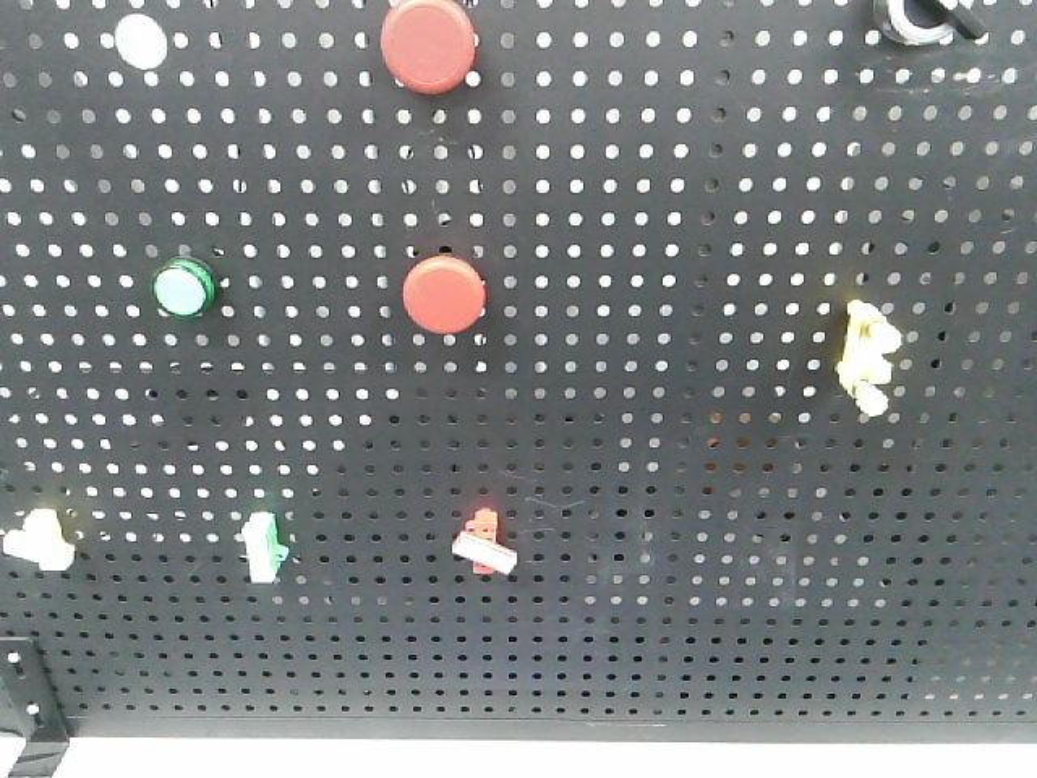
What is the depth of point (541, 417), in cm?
43.1
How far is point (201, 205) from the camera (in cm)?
38.2
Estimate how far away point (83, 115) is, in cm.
36.3
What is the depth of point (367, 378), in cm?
41.9
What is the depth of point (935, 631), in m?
0.493
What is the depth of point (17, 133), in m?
0.364
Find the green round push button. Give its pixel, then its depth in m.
(183, 287), 0.386 m
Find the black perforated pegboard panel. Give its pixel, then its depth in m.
(655, 370), 0.418 m
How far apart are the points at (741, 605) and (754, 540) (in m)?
0.050
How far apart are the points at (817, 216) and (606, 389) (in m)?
0.134
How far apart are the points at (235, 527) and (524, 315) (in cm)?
21.3
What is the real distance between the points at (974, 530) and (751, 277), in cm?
21.4
